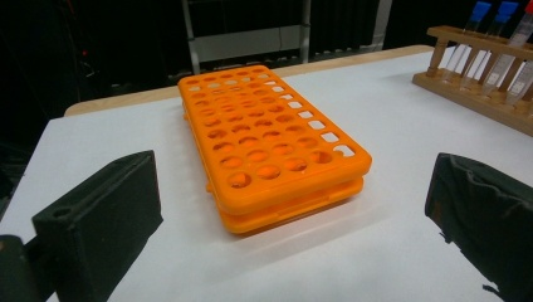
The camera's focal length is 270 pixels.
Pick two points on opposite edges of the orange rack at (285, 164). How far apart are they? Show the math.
Physical size ~ 12.4 cm
Edge pixels: (203, 160), (329, 119)
Apparent size = sqrt((329 - 203)**2 + (160 - 119)**2) = 133 px
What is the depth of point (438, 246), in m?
0.206
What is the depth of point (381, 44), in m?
2.621
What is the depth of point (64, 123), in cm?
36.8
